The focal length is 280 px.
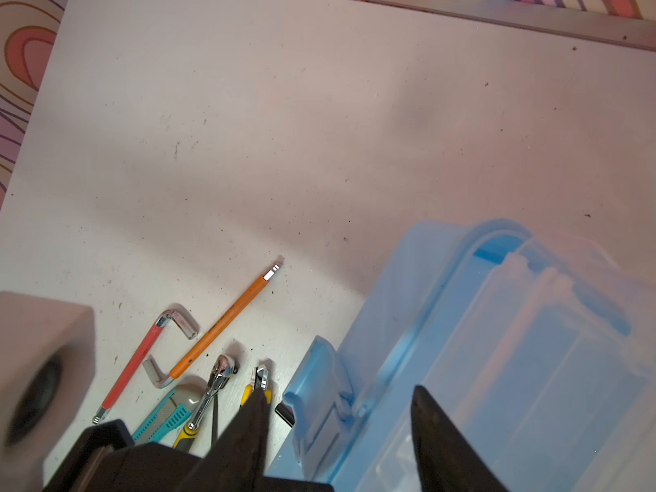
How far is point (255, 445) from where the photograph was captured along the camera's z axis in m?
0.079

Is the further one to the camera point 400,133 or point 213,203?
point 213,203

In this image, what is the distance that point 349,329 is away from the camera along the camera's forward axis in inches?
10.47

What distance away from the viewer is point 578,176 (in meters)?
0.218

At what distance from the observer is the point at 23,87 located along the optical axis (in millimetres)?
474

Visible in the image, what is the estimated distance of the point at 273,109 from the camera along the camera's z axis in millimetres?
310

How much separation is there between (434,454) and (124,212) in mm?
431

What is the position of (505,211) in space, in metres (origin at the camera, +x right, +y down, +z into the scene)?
(0.152, -0.028, 0.232)

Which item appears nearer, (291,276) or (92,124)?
(291,276)

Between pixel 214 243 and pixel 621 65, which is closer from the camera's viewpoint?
pixel 621 65

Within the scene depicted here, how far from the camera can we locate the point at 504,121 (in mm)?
237

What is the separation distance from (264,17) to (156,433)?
18.35 inches

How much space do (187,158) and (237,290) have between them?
6.55 inches

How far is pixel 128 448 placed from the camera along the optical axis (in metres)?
0.110

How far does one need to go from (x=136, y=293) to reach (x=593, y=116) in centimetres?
50.2

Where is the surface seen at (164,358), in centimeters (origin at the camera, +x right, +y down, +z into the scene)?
(-19.5, 12.7, 33.4)

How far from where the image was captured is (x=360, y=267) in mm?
267
